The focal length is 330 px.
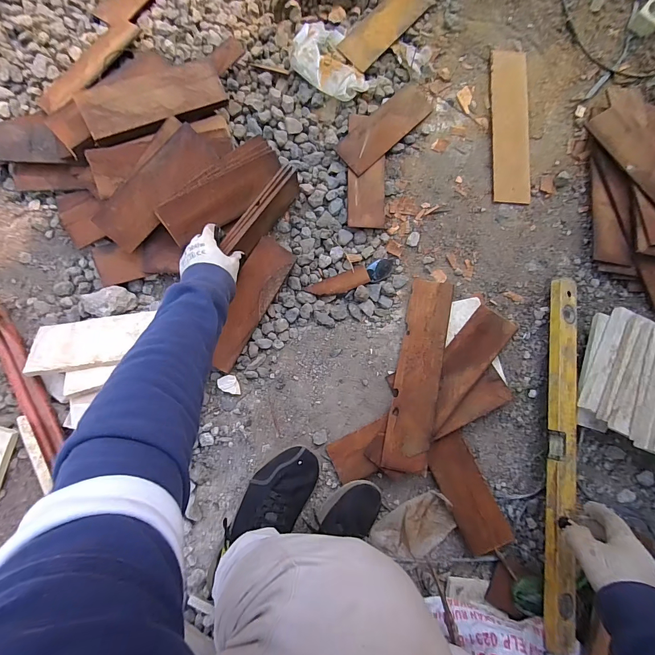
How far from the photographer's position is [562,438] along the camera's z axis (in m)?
0.571

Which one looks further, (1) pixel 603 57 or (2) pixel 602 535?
(1) pixel 603 57

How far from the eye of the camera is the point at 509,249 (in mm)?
688

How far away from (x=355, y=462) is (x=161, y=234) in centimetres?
55.5

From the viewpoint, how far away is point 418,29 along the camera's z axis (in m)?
0.755

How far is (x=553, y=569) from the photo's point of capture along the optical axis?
527mm

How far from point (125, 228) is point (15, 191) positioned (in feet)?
0.942

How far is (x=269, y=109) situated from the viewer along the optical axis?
0.690 m

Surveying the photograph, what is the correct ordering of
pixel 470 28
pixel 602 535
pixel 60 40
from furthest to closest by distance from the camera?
1. pixel 470 28
2. pixel 60 40
3. pixel 602 535

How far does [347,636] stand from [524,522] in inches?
22.48

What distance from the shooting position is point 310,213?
0.681 metres

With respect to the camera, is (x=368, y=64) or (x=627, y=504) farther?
(x=368, y=64)

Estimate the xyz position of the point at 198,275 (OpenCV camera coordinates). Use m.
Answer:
(-0.180, -0.073, 0.461)

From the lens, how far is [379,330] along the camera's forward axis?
2.144 feet

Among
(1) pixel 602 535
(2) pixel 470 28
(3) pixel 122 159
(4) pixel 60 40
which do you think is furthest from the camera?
(2) pixel 470 28

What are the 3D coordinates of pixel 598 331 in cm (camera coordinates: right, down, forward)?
(50.4, 0.7, 61.5)

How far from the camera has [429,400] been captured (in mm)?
592

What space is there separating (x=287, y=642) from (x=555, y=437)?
56.3cm

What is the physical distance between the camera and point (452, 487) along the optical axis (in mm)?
589

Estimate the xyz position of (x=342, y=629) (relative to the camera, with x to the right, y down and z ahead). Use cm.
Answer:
(0.8, 17.5, 19.2)

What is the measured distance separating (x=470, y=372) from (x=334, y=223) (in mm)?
394

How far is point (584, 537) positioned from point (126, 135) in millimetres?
955
